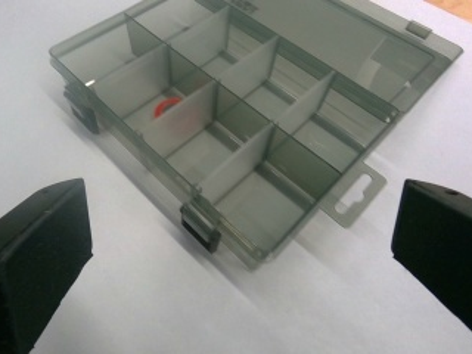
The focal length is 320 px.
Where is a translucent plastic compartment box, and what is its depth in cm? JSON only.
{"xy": [251, 92], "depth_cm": 25.2}
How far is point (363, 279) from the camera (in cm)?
18.6
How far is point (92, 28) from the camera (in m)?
0.226
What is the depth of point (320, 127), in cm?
23.7
